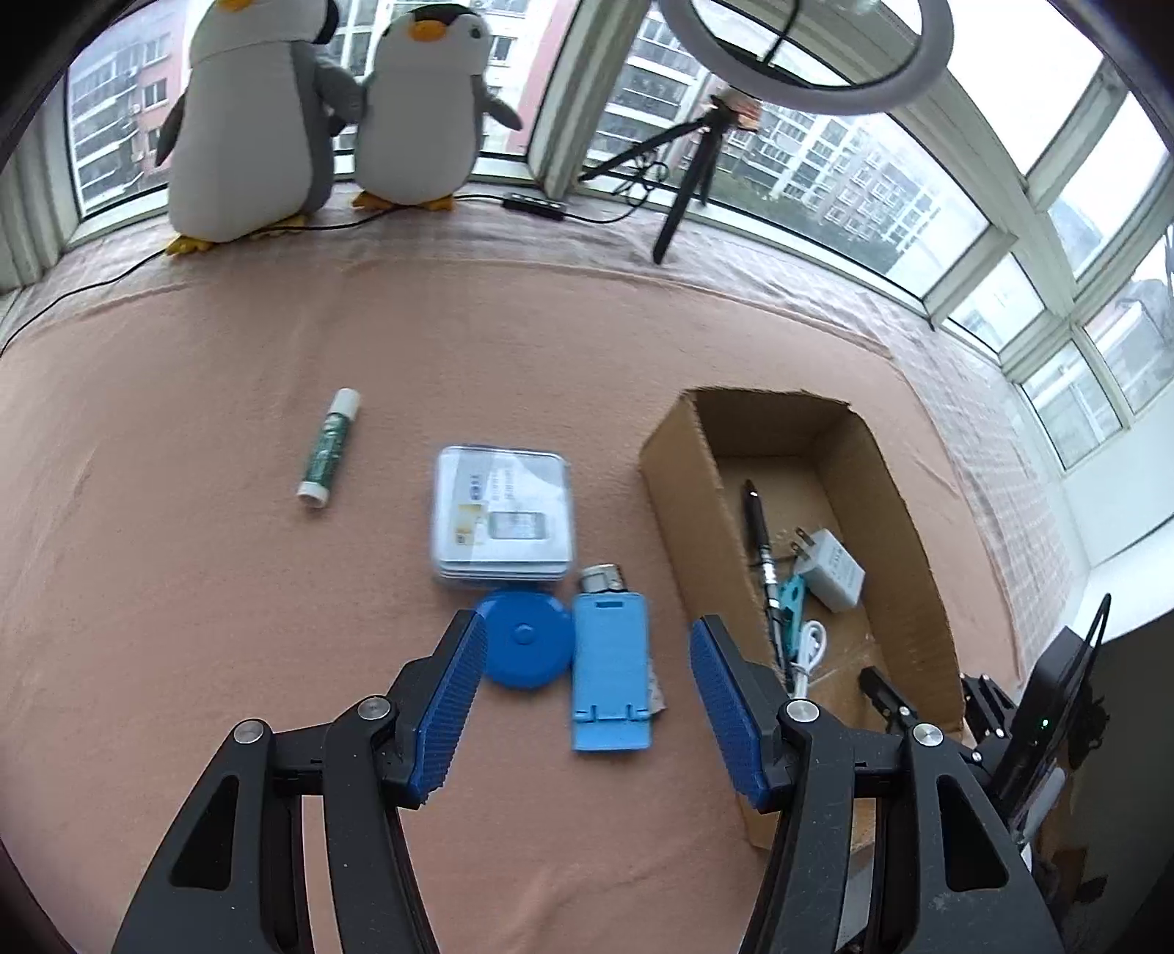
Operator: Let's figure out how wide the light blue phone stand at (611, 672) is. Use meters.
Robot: About 0.036 meters
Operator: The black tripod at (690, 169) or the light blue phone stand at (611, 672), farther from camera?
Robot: The black tripod
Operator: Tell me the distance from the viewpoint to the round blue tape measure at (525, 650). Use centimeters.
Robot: About 19.8 centimeters
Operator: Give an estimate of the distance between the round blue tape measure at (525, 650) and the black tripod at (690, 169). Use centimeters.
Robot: About 45.9 centimeters
